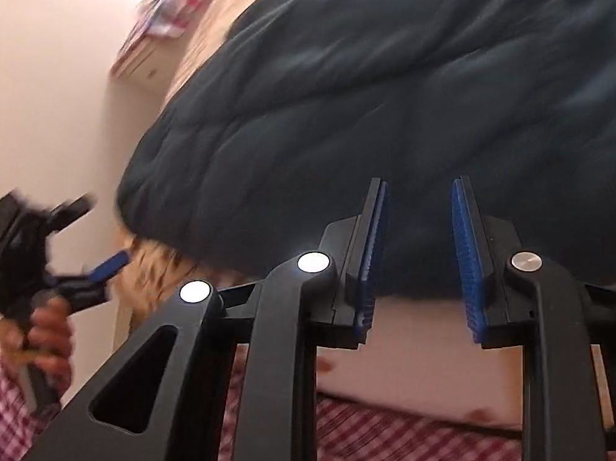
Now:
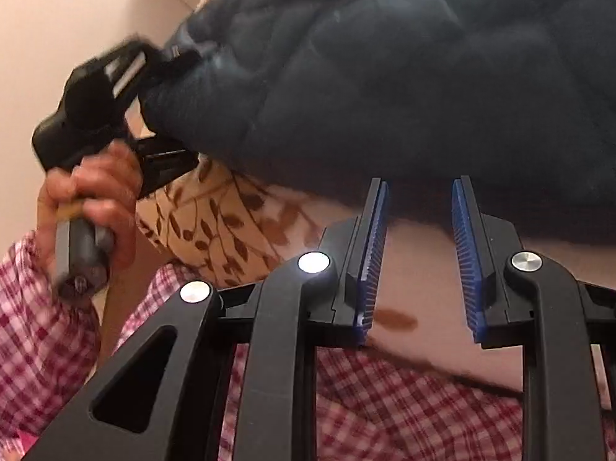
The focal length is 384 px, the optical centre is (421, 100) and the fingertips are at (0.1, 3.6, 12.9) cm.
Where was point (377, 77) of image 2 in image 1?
[264, 186]
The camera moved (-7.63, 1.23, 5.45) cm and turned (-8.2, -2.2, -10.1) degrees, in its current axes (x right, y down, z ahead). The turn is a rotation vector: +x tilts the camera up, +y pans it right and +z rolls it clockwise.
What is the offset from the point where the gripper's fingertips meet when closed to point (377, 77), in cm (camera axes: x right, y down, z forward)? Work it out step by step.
Same point in image 1: (264, 186)
Lens distortion: too large to triangulate
Estimated depth ≈ 16.6 cm
Right of the camera = (x − centre x) × depth ÷ focal length = (377 − 421) × 16.6 ÷ 384 = -1.9 cm
Down from the camera = (y − centre y) × depth ÷ focal length = (77 − 100) × 16.6 ÷ 384 = -1.0 cm
From the fingertips = (right, down, depth) − fingertips = (-1.9, -1.0, 16.6) − (0.1, 3.6, 12.9) = (-2.0, -4.6, 3.7) cm
Between the fingers? no
